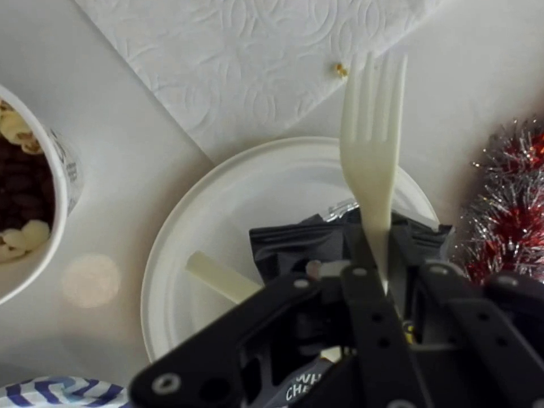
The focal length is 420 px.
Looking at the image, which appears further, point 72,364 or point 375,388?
point 72,364

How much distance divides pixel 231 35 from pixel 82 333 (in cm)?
21.3

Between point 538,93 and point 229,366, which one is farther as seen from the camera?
point 538,93

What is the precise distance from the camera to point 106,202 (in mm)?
266

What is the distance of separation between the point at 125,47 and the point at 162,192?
9.0cm

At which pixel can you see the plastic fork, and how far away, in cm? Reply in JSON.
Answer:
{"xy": [373, 158], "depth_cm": 17.3}

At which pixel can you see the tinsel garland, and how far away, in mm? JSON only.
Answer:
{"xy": [525, 192], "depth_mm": 298}

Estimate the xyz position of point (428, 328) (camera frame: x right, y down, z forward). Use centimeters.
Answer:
(4.6, 3.6, 11.8)

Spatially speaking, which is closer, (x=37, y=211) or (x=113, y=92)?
(x=37, y=211)

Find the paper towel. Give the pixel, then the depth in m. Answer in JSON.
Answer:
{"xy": [253, 63], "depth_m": 0.274}

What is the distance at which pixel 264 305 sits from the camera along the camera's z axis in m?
0.111

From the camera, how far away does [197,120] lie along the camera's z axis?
27.0cm

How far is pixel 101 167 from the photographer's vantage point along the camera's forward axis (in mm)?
263

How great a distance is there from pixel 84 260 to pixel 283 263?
130 mm

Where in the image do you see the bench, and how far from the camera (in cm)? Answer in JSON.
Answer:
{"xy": [447, 114], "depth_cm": 31.5}

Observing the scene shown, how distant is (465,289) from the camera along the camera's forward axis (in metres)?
0.115

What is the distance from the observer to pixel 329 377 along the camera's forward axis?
88mm

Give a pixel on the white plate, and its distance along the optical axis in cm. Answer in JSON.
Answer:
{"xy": [231, 215], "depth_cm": 28.3}

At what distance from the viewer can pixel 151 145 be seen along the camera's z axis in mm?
267

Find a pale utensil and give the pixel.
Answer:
(220, 277)

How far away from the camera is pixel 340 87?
0.954ft

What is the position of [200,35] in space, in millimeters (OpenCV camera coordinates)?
(-44, -105, 264)

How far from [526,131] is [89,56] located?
0.328 m
